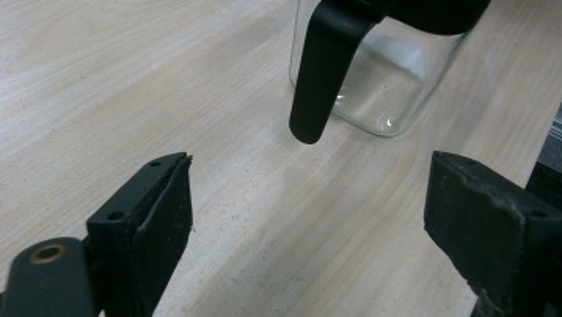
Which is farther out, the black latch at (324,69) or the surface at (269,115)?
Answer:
surface at (269,115)
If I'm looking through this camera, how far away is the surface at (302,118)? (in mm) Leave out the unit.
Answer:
138
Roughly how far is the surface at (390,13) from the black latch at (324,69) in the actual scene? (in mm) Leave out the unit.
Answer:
29
